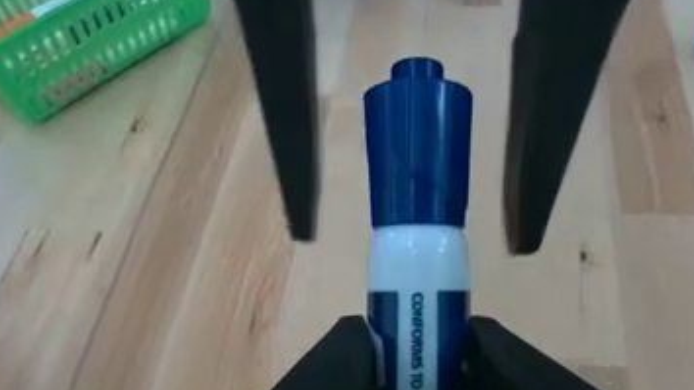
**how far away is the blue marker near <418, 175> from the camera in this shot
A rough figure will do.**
Close to 0.10 meters.

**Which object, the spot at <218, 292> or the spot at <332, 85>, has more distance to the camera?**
Farther: the spot at <332, 85>

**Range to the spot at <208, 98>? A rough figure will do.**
0.35 meters, roughly.

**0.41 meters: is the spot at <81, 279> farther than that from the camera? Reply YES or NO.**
NO.

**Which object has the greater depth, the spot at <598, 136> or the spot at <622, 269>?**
The spot at <598, 136> sits farther back.

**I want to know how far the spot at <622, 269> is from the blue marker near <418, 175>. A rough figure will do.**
approx 0.18 meters

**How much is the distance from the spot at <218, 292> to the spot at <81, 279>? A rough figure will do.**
Roughly 0.06 meters.

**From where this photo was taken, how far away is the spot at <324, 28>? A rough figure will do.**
It's roughly 0.38 meters from the lens.

